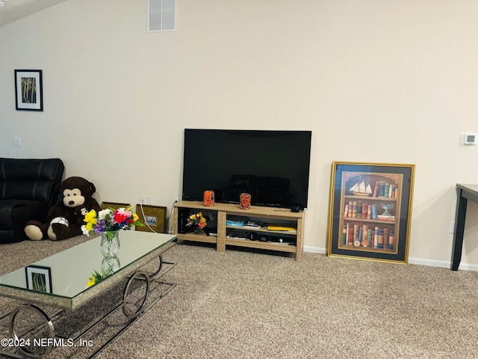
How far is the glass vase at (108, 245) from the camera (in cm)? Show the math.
Edges: (110, 231), (110, 257)
True span ≈ 17.7 cm
Span in pixels = 257 − 231 = 26 px
Focal length ≈ 350 px
Distance = focal length × true span / span in pixels = 350 × 17.7 / 26 = 238.3 cm
